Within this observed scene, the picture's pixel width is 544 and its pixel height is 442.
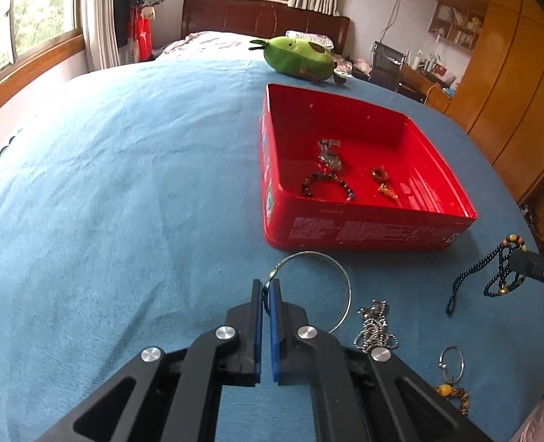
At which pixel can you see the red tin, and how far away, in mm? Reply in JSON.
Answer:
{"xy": [364, 233], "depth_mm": 206}

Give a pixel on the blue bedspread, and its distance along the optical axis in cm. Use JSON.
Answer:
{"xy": [109, 215], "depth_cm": 20.8}

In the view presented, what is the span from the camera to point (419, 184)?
1.065ft

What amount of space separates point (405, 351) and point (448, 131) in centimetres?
73.1

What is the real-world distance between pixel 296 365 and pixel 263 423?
118 millimetres

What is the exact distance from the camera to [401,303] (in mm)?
205

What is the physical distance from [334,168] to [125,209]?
254 millimetres

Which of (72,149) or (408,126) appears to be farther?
(408,126)

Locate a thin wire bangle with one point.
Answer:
(316, 284)

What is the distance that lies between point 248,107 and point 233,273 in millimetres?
296

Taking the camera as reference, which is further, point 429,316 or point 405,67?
point 405,67

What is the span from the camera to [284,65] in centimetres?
49.2

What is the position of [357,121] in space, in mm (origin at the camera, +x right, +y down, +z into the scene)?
(143, -165, 354)

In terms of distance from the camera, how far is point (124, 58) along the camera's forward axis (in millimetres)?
1484

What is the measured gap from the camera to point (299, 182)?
0.279 m

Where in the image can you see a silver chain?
(374, 325)

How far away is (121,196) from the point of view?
0.225 metres

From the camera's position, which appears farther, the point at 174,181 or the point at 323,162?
the point at 323,162

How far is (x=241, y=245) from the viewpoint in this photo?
21.6cm

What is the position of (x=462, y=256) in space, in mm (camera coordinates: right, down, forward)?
(276, 48, 259)

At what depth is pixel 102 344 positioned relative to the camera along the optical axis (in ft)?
0.450
